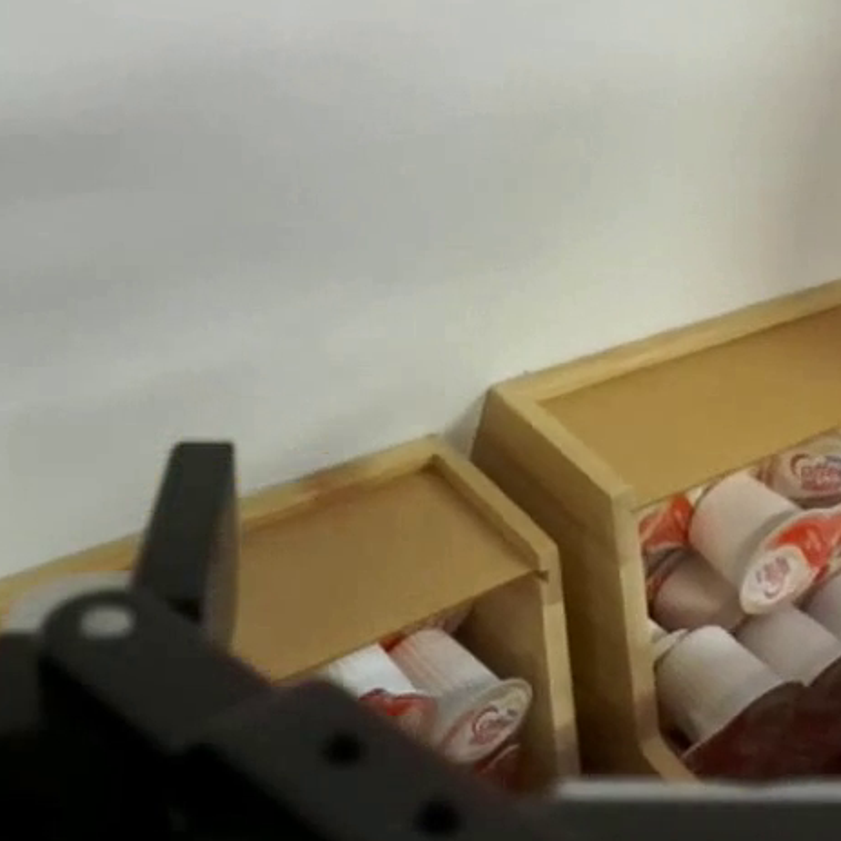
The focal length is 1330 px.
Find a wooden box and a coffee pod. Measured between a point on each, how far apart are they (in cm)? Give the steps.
Wooden box: at (623, 427), depth ≈ 35.2 cm
Coffee pod: at (760, 536), depth ≈ 35.9 cm
Difference across the image ≈ 4.9 cm
Depth difference = 35.9 − 35.2 = 0.7 cm
Total distance = √(difference across the image² + depth difference²) = √(4.9² + 0.7²) = 4.9 cm
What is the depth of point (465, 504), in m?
0.331
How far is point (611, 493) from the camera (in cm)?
32.2
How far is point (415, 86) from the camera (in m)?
0.277
